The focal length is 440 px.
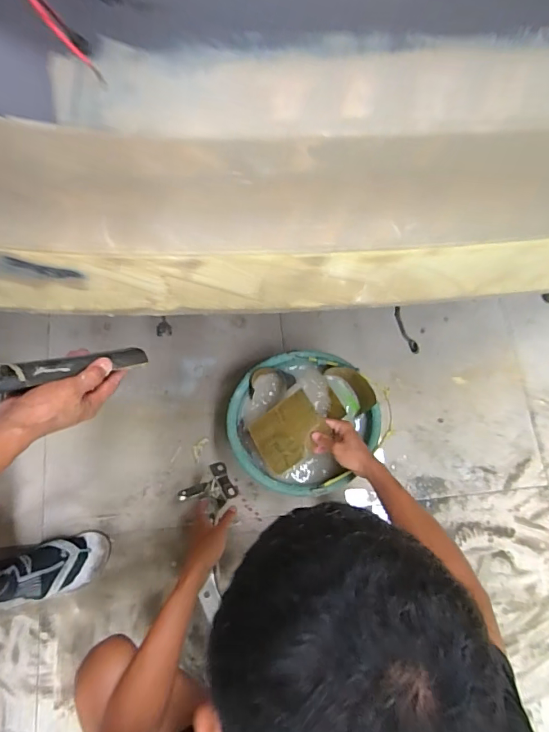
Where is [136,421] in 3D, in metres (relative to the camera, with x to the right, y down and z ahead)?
(-0.338, 0.136, 1.087)

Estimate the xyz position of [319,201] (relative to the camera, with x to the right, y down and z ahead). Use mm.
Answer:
(33, -118, 319)

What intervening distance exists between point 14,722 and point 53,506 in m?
0.424

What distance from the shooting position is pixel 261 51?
0.243 m

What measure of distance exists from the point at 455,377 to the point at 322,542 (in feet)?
3.154

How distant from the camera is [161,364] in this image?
1.119 meters

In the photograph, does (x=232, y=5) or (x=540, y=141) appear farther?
(x=540, y=141)

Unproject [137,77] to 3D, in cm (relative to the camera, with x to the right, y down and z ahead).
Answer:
(-7.6, -16.0, 24.7)

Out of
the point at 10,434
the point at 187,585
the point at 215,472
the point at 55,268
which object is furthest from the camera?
the point at 215,472

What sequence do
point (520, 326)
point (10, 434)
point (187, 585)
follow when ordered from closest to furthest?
point (10, 434)
point (187, 585)
point (520, 326)

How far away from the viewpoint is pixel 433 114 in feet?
0.865

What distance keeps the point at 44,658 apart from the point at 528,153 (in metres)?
1.202

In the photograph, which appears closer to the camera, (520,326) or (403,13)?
(403,13)

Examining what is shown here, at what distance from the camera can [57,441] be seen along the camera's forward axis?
3.494 ft

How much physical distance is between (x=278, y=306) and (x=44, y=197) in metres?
0.240

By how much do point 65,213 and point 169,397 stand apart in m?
0.814

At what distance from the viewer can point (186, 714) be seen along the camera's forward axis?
706 mm

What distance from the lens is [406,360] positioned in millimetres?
1117

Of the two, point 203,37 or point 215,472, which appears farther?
point 215,472

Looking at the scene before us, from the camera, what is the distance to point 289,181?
29.9cm

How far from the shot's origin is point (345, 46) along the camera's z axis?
0.243 m

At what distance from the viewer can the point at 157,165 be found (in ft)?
0.921

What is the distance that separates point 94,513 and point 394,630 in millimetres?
962
